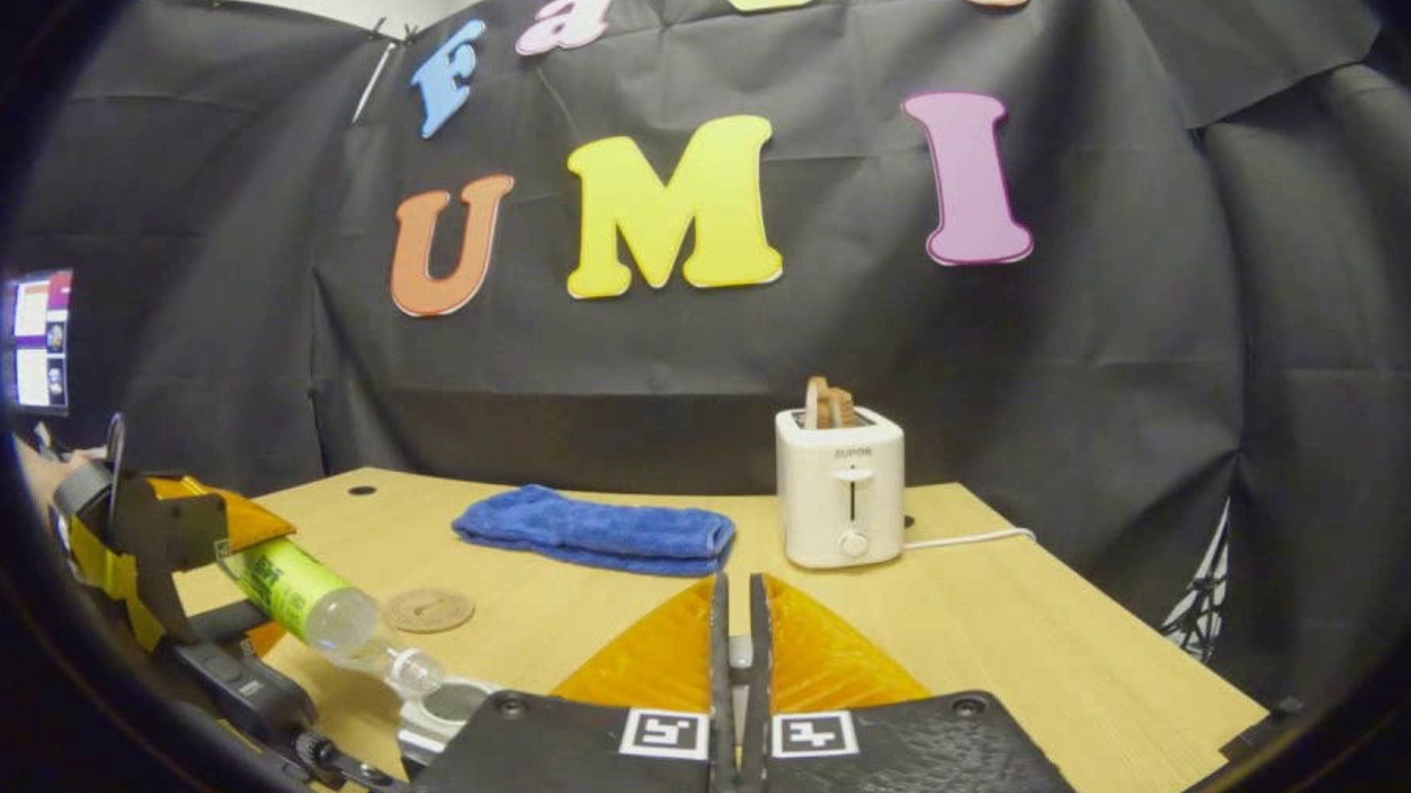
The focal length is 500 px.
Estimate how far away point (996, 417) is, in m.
0.67
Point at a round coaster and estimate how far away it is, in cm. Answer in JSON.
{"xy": [425, 610], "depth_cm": 34.1}
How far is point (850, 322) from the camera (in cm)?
70.2
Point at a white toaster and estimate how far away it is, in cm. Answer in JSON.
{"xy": [837, 461], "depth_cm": 47.3}
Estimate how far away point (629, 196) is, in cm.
79.2
